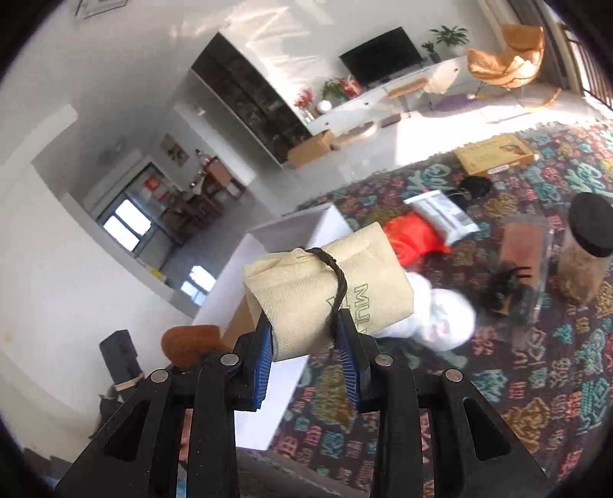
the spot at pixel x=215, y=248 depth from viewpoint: 125.8 inches
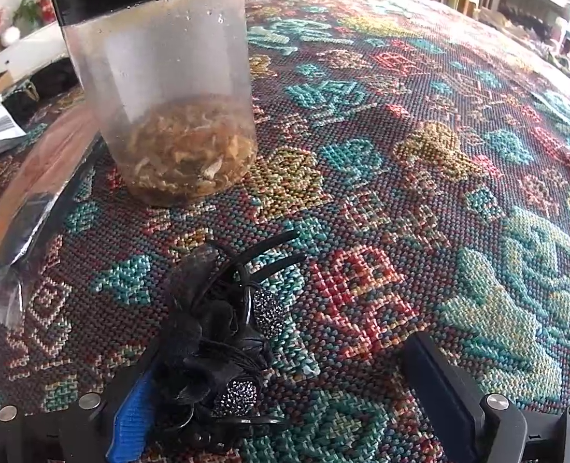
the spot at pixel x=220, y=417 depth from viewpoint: 3.5 inches
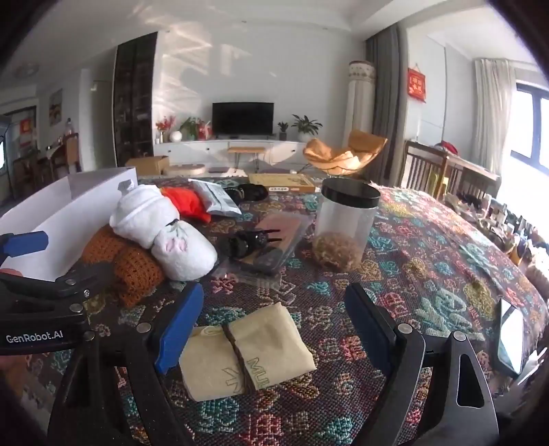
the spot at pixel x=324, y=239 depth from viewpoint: 11.8 inches
